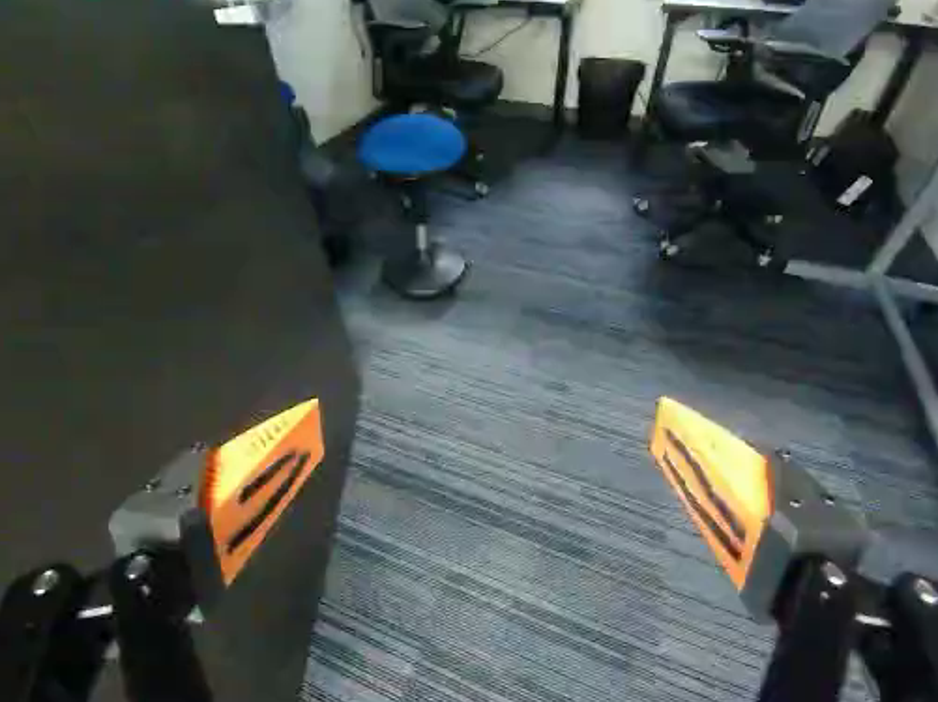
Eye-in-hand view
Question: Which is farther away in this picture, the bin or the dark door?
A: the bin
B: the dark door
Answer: A

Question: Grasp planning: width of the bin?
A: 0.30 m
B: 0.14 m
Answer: A

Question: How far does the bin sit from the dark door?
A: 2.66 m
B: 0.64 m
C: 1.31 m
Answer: A

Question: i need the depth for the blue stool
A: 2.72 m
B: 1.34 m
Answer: B

